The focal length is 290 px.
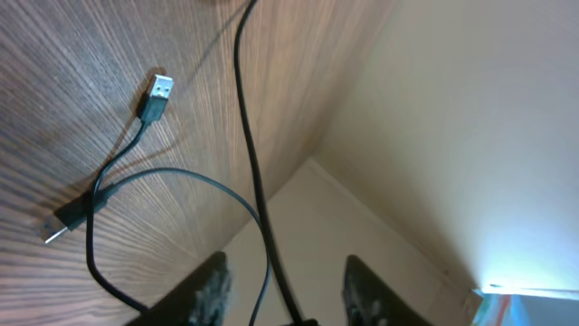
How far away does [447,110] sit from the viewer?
58.6cm

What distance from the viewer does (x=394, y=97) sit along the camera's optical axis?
2.129 ft

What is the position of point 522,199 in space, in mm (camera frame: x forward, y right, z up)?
(617, 494, -76)

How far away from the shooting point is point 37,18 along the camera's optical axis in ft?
0.34

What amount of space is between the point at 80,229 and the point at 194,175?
120 mm

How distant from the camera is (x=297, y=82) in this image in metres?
0.38

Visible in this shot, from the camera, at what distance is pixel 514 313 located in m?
2.64

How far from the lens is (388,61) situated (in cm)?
59.4

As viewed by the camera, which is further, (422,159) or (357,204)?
(357,204)

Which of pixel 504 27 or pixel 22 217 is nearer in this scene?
pixel 22 217

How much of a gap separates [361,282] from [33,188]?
174 mm

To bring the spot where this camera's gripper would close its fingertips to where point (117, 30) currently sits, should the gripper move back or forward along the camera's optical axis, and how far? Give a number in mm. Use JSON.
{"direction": "forward", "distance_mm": 34}

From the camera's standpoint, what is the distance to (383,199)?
0.99m

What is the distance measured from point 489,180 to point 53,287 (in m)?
0.75

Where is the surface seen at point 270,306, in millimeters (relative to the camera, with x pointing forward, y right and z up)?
(907, -62, -443)

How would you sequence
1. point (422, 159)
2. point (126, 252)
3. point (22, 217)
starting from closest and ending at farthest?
point (22, 217) → point (126, 252) → point (422, 159)

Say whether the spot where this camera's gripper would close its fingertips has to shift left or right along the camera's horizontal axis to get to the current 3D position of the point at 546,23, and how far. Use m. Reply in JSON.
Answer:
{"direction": "right", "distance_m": 0.346}

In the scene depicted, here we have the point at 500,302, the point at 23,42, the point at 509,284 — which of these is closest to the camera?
the point at 23,42

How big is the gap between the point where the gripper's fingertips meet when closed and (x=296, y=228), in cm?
93.9

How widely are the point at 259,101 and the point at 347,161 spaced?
67.7 cm

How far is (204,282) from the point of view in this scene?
0.230 ft

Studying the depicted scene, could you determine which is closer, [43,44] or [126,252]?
[43,44]

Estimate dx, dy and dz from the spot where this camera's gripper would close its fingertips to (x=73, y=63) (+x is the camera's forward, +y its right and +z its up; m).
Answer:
(0.029, -0.092, 0.076)

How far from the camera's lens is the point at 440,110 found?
59.7 cm

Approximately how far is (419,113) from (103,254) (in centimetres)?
61.5

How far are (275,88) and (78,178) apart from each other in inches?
8.46

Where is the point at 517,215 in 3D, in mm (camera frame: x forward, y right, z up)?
(655, 513, -116)
